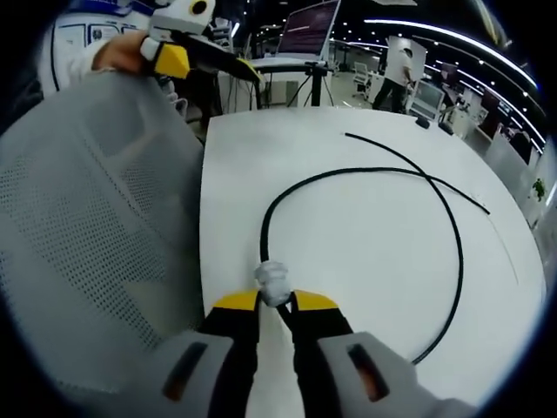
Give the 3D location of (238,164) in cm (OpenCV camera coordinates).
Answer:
(-6.5, -7.5, 28.8)

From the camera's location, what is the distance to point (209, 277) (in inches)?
6.46

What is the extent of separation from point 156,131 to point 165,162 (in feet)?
0.18

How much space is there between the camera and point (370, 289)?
0.502ft

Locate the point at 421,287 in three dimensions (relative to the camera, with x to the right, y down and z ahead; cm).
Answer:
(16.0, 8.7, 14.5)

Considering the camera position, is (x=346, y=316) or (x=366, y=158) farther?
(x=366, y=158)

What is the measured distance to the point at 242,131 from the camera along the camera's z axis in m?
0.37

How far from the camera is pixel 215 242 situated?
0.628 feet

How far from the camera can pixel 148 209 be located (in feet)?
0.56

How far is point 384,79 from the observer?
2390 millimetres

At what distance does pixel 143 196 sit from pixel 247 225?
13.1 cm

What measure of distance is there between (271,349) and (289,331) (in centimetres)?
2.3

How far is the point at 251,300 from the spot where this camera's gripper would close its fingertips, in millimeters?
36

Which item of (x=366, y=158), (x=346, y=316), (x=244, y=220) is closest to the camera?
(x=346, y=316)

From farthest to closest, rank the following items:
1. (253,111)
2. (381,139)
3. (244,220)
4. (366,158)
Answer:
(253,111) > (381,139) > (366,158) > (244,220)

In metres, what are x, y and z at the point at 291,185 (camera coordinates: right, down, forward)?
(0.018, -0.034, 0.251)

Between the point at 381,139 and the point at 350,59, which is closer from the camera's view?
the point at 381,139

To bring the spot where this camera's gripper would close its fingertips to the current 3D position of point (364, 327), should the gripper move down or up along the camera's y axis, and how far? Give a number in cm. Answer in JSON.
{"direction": "down", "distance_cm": 4.5}

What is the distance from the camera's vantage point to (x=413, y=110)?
1672mm

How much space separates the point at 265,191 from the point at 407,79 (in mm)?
3613

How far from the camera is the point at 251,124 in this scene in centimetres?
40.3

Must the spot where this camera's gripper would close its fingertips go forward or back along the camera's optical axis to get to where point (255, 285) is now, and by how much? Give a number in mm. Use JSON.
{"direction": "forward", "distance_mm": 35}

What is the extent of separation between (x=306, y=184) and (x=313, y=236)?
0.284 ft

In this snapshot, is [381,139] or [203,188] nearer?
[203,188]

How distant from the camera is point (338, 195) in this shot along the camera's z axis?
23.9cm

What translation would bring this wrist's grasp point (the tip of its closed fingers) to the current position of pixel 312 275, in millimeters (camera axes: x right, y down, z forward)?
(28, 1, 42)

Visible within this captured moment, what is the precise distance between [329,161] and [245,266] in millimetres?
217
